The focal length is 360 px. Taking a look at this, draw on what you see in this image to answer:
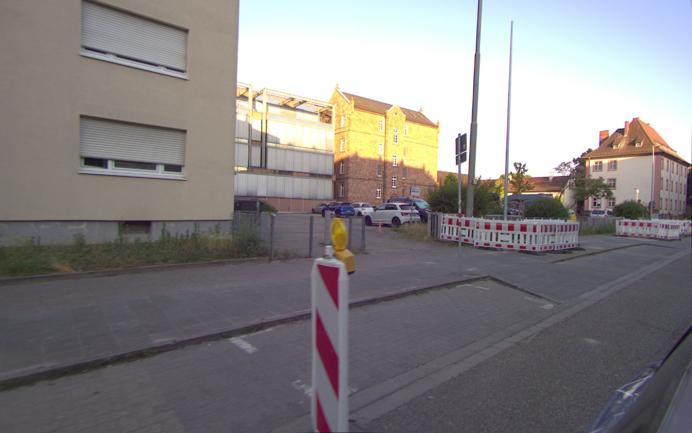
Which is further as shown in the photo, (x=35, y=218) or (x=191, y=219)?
(x=191, y=219)

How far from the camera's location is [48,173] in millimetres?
8449

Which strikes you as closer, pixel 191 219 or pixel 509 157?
pixel 191 219

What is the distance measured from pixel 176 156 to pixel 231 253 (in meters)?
3.61

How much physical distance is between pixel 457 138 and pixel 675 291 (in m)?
5.19

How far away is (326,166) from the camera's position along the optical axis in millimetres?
56142

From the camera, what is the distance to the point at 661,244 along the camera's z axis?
18.1 meters

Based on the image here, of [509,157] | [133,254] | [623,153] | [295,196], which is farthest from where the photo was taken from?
[623,153]

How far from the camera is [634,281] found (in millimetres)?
7959

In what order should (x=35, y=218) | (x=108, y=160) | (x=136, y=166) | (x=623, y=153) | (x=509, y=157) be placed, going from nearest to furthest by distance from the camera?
(x=35, y=218) → (x=108, y=160) → (x=136, y=166) → (x=509, y=157) → (x=623, y=153)

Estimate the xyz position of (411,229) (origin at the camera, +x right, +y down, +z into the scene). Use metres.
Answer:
(3.32, 0.79, 17.06)

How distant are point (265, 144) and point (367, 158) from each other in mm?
18681

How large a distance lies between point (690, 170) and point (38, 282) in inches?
3972

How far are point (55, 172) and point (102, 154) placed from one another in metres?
1.08

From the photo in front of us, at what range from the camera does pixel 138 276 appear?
21.6 feet

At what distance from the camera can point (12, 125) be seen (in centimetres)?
804

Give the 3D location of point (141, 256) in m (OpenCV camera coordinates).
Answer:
(-4.21, 0.88, 7.54)

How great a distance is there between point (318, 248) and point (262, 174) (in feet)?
134

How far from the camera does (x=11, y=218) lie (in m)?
8.10

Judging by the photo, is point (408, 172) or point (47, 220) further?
point (408, 172)

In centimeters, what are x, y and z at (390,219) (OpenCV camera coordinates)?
(289, 39, 2098)

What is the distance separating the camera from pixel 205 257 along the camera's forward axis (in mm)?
7936

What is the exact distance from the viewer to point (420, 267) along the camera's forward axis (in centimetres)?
859
